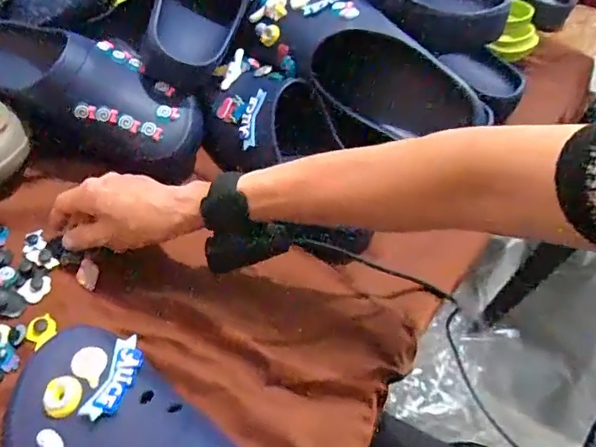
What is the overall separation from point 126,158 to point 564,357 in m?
1.041

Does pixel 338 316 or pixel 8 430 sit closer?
pixel 8 430

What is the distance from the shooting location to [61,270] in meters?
0.446

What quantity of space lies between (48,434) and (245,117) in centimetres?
33.2

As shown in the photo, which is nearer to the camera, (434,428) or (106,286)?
(106,286)

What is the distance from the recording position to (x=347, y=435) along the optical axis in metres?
0.416

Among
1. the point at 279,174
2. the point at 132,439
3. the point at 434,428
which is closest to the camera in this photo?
the point at 132,439

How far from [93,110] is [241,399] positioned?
0.298 meters

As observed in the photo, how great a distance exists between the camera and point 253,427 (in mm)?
398

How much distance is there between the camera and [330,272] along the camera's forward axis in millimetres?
492

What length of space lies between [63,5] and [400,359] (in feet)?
1.698

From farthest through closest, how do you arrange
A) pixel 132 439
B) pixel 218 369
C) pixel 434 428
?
pixel 434 428 → pixel 218 369 → pixel 132 439

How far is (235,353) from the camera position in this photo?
1.409ft

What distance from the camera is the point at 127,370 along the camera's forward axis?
34.3 centimetres

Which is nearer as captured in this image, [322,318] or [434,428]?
[322,318]

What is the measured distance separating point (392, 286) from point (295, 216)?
0.149m

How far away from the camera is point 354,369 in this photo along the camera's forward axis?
439mm

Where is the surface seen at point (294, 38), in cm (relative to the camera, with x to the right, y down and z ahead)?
(-0.5, -20.4, 53.9)

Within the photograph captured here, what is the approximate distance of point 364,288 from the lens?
490 millimetres

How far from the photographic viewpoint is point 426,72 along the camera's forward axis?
0.514 meters

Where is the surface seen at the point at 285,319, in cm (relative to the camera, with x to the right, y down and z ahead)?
(-1.4, 8.2, 46.0)

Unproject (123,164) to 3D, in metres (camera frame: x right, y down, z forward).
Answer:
(-0.186, -0.062, 0.515)

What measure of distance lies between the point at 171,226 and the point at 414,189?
18.3 centimetres
